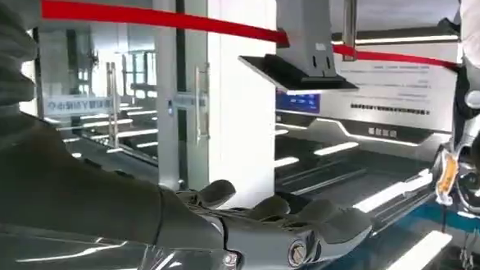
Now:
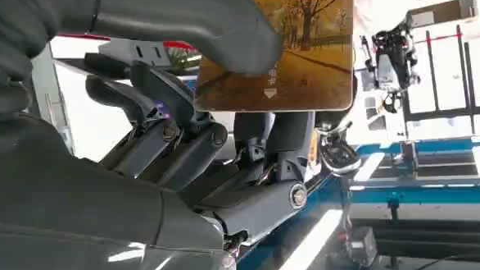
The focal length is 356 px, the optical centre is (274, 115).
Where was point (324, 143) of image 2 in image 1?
[464, 176]
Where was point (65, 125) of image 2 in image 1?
[206, 92]
